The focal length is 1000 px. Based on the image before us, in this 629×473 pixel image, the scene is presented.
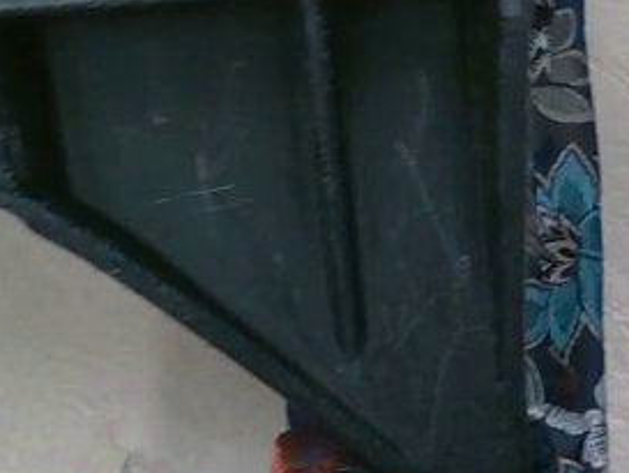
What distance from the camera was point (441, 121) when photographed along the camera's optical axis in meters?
0.120

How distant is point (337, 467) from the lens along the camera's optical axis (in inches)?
5.55

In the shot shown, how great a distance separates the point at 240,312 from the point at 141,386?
0.246 ft

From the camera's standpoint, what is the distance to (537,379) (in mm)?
148

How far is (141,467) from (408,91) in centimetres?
10.2

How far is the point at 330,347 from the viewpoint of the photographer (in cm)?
12.7

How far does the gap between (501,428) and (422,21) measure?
52mm

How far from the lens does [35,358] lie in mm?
200

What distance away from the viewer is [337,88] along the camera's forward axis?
4.72 inches

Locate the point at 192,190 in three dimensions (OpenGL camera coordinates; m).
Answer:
(-0.014, 0.005, -0.123)

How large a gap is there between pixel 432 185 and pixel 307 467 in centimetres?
4.6

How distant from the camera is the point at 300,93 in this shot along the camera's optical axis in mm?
118

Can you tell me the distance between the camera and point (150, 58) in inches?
4.71

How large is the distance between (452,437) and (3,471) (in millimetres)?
101

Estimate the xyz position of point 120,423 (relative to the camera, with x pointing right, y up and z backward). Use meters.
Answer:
(-0.036, -0.036, -0.193)

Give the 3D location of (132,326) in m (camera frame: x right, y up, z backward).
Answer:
(-0.034, -0.018, -0.200)

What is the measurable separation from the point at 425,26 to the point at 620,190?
0.094 m

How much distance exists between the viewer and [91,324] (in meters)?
0.202
